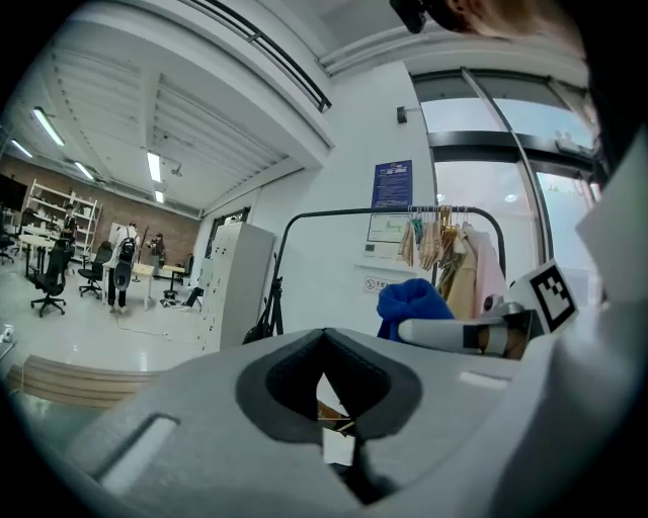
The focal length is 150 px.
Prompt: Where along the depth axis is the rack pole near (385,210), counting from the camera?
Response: about 59.9 cm

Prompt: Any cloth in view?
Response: yep

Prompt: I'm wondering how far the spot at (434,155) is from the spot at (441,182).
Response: about 32.5 cm

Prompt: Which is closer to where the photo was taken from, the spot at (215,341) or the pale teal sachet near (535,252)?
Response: No pale teal sachet in view, so I can't say.

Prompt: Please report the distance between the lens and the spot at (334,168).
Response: about 141.0 cm

